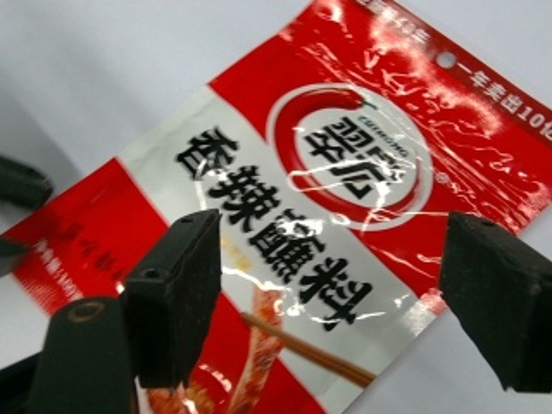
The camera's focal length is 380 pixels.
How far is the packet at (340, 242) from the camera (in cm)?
18.1
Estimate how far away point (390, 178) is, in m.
0.173
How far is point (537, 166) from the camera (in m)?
0.165
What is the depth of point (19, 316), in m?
0.169
